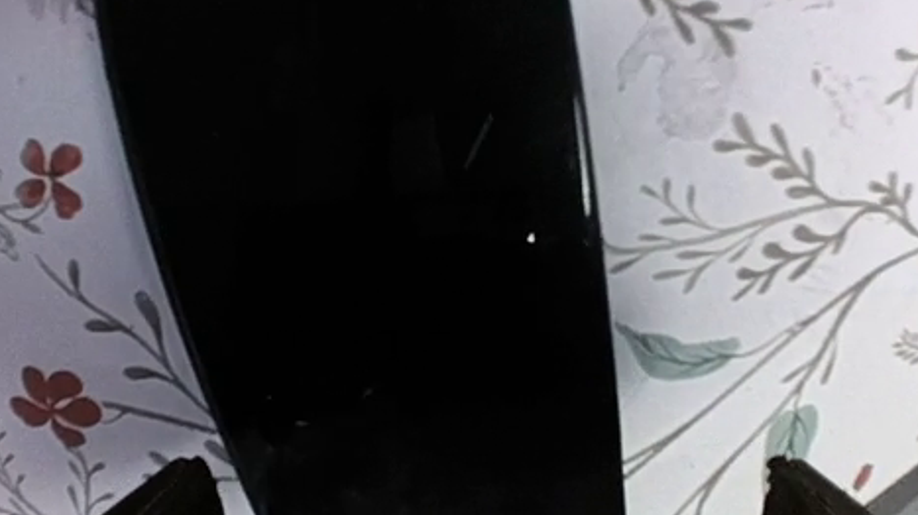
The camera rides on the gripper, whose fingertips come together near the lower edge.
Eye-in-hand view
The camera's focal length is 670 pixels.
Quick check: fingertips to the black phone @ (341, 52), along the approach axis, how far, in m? 0.032 m
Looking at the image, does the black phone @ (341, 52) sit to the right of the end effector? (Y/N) N
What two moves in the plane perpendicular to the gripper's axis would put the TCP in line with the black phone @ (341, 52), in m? 0.022 m left; 0.061 m up
